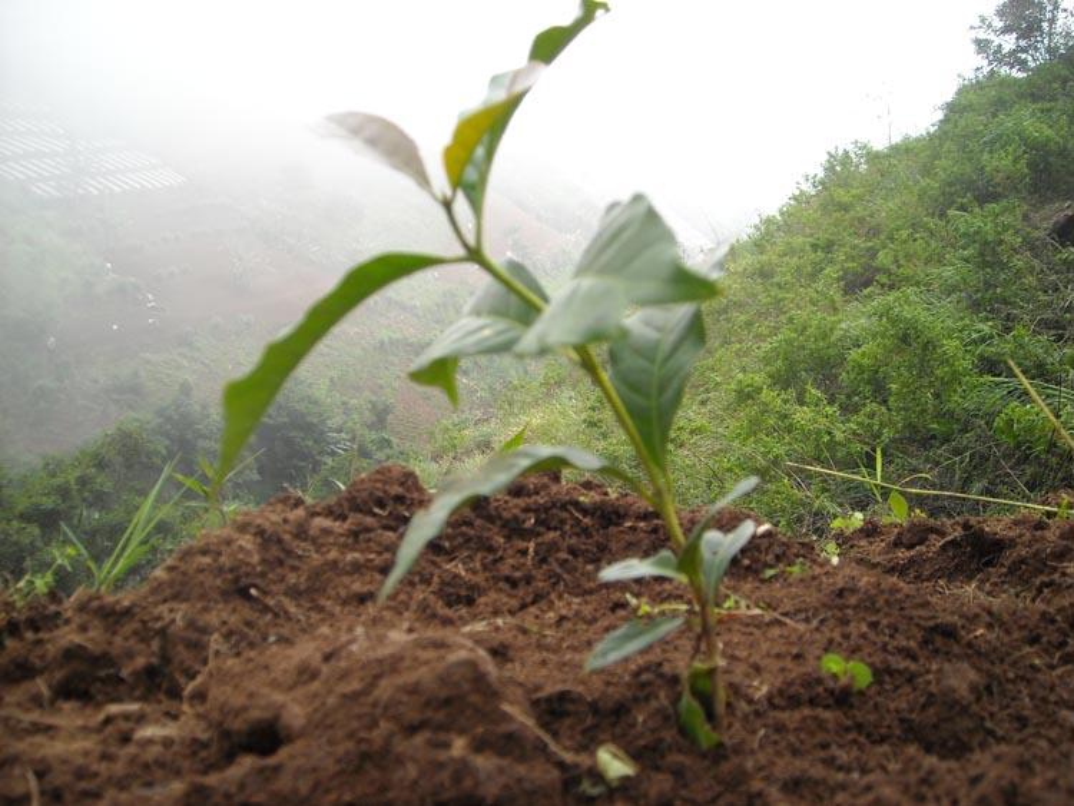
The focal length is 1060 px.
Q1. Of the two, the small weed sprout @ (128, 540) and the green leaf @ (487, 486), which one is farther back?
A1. small weed sprout

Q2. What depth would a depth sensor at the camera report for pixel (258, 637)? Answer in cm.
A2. 59.6

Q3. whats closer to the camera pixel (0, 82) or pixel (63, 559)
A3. pixel (63, 559)

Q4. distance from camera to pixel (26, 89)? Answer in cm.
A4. 94.3

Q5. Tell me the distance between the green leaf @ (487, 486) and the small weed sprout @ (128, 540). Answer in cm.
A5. 44.5

